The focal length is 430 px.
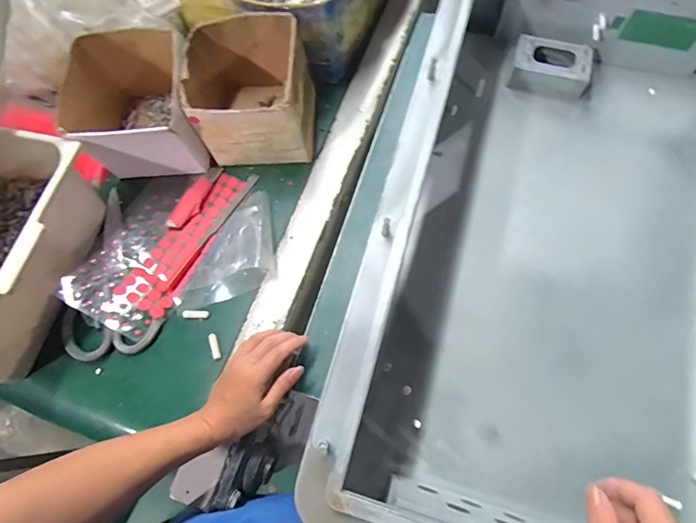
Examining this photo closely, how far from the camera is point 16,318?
0.450m

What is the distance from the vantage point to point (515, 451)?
1.441 ft

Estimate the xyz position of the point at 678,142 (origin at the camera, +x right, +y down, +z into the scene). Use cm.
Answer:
(44.1, -15.8, 55.5)

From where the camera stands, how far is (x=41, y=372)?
511 mm

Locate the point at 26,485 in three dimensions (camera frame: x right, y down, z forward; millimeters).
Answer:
(-227, 158, 316)

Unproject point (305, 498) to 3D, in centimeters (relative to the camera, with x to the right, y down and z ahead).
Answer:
(-3.0, 17.0, 31.6)

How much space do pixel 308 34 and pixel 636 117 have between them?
0.452 metres

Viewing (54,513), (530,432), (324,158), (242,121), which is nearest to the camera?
(54,513)

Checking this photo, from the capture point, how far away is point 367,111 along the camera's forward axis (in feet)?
1.963

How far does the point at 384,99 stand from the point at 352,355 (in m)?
0.415

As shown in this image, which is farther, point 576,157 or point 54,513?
point 576,157

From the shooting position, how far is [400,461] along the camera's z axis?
44.9 cm

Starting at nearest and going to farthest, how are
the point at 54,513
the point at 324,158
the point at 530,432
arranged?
the point at 54,513 < the point at 530,432 < the point at 324,158

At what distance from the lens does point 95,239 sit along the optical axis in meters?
0.549

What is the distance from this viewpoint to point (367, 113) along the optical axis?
596mm

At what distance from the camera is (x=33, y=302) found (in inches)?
18.15

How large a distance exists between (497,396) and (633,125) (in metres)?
0.408

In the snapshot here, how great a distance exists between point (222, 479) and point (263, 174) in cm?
36.5

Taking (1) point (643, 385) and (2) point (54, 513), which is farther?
(1) point (643, 385)

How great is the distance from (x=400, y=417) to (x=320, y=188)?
0.294 metres

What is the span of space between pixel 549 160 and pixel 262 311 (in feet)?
1.325

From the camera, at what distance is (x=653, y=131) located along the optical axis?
559 mm
